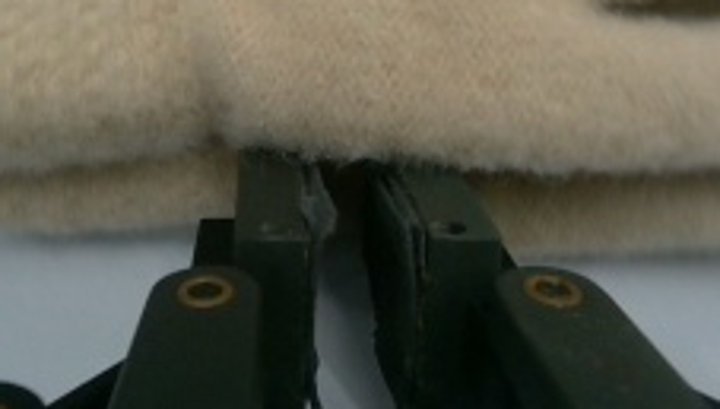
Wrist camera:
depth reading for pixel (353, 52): 3 in.
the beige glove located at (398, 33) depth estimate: 3 in.
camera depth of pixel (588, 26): 3 in.
